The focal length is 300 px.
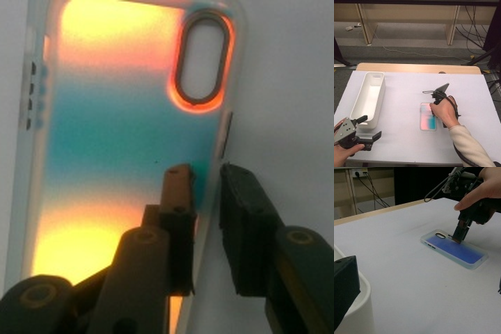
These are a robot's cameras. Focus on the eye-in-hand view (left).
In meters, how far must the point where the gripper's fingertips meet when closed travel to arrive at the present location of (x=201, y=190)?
0.015

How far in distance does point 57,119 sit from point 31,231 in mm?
51

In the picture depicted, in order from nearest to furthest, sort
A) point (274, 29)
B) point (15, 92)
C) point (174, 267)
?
point (174, 267)
point (274, 29)
point (15, 92)

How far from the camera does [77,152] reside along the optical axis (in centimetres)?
12.1

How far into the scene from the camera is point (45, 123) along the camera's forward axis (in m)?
0.122

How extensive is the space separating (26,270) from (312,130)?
0.131 meters

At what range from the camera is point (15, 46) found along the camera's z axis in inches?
4.68

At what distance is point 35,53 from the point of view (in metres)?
0.117

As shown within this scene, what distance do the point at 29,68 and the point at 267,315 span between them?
0.117 meters

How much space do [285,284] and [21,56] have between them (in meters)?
0.120

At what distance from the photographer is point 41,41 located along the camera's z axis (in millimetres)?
116

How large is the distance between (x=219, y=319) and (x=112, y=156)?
7.8cm

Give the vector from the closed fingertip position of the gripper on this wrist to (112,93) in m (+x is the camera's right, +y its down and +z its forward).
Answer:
(-0.034, -0.034, 0.002)

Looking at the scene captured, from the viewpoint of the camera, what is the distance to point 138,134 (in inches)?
4.52

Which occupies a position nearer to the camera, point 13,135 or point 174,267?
point 174,267

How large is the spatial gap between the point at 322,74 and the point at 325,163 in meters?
0.030

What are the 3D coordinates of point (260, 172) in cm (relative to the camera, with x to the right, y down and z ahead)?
(3.4, 0.2, 10.9)

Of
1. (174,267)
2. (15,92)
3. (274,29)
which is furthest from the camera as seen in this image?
(15,92)

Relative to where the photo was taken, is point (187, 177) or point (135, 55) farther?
point (135, 55)

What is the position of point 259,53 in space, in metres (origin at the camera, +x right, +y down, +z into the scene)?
(0.032, -0.039, 0.102)

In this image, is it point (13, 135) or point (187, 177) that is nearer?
point (187, 177)

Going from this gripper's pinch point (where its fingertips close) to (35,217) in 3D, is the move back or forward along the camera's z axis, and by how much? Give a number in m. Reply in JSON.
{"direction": "forward", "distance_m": 0.019}

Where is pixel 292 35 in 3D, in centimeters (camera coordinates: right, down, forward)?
(4.2, -4.4, 9.9)

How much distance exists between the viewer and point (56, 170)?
0.125 metres

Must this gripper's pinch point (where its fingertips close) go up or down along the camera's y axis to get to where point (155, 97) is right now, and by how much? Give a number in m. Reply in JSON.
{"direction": "up", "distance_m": 0.032}

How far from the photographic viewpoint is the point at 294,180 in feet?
0.350

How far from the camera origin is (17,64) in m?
0.120
